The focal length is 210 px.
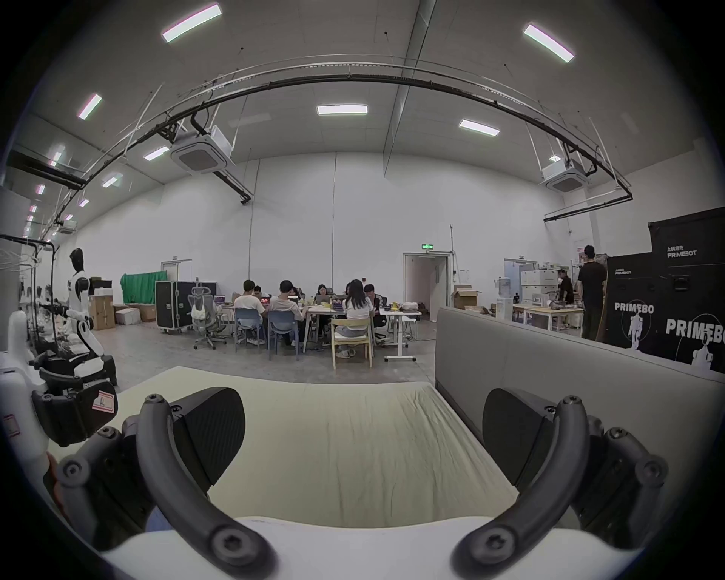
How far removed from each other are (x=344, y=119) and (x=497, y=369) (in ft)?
20.196

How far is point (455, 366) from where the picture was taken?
988mm

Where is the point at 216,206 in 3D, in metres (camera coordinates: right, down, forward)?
(-4.929, -2.848, 5.831)

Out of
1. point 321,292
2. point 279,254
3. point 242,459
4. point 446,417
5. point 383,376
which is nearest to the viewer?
point 242,459

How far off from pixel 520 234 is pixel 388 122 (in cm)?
596.1

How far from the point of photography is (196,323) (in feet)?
10.652

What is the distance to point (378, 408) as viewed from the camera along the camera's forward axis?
1013mm

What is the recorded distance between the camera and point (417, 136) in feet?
16.641

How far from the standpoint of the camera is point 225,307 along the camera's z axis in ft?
12.344

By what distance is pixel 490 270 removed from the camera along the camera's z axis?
6.300 metres

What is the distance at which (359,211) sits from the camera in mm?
6065

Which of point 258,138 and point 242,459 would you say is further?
point 258,138

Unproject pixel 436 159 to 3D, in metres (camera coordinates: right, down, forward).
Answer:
(2.523, -4.447, 6.153)

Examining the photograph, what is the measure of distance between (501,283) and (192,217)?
958.9cm

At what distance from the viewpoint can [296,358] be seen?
3.244 m

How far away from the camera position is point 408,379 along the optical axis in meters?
2.487

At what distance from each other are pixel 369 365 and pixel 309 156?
642.7cm

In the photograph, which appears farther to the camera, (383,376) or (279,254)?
(279,254)

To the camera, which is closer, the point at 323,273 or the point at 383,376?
the point at 383,376

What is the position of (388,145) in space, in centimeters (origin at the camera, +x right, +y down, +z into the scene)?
(73.0, -400.0, 506.0)

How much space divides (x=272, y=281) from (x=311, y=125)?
4.587m

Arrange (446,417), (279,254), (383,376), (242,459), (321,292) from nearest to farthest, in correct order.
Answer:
(242,459) < (446,417) < (383,376) < (321,292) < (279,254)

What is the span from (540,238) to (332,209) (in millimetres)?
7930
